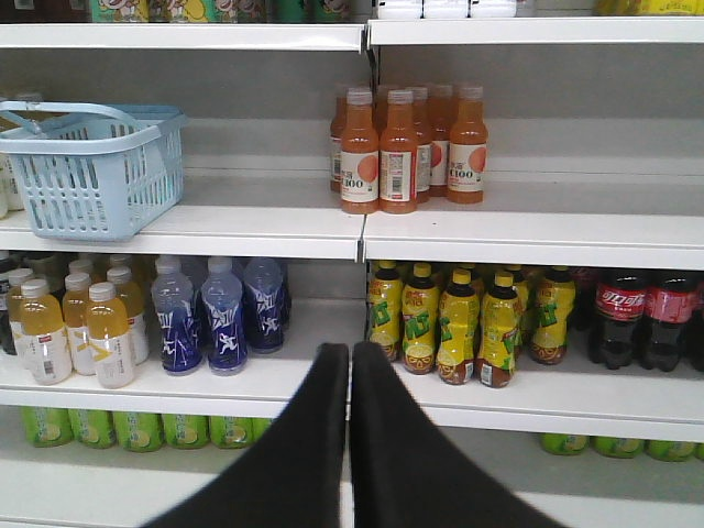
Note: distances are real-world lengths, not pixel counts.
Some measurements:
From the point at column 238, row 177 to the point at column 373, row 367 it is 107 centimeters.
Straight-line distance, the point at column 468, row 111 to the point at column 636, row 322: 48 centimeters.
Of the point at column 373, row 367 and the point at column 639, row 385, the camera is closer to the point at column 373, row 367.
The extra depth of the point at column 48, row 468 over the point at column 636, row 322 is 16 centimeters.
